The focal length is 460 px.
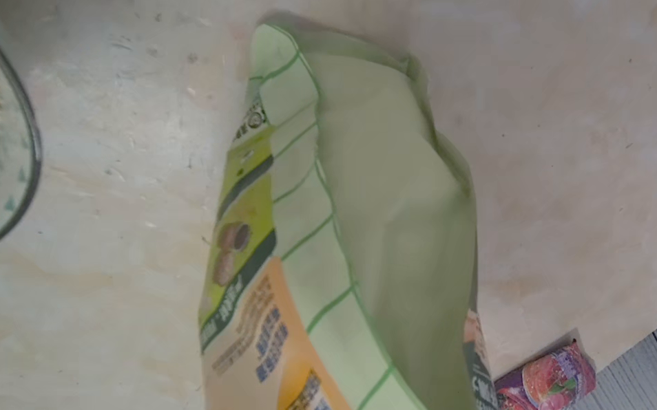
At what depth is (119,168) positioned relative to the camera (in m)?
0.231

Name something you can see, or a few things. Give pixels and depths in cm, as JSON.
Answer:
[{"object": "pouch", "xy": [337, 267], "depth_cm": 11.7}]

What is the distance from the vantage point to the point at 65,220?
0.243 meters

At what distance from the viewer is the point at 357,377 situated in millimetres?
103

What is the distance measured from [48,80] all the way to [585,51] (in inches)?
9.02

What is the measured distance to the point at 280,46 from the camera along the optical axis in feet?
0.623

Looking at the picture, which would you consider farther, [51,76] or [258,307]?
[51,76]

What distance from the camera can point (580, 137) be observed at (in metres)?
0.253

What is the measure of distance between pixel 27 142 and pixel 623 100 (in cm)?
26.6

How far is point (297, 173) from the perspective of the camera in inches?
5.74

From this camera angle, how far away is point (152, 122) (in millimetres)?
219

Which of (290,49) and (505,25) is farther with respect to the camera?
(505,25)

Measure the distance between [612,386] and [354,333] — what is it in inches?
21.50

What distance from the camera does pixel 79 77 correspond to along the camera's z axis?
0.674 feet

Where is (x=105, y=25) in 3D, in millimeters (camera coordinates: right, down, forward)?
(-72, -57, 196)

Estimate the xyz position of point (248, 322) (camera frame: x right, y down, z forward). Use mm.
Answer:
(-20, 30, 134)

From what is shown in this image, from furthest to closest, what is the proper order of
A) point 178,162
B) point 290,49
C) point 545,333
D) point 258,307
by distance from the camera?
1. point 545,333
2. point 178,162
3. point 290,49
4. point 258,307

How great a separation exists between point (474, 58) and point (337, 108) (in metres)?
0.094
